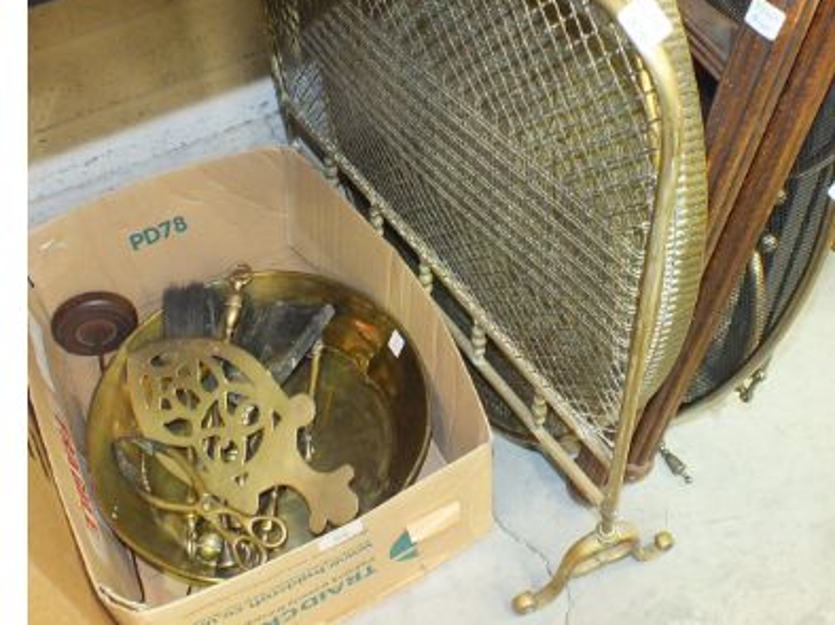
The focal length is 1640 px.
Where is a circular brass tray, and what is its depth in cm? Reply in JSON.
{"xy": [342, 424], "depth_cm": 174.2}
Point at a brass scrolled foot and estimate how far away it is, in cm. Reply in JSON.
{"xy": [592, 560], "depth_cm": 166.0}
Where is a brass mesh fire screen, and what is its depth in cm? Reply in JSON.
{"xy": [516, 138], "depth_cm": 145.4}
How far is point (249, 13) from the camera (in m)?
1.85
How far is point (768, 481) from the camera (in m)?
1.79
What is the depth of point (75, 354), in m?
1.78
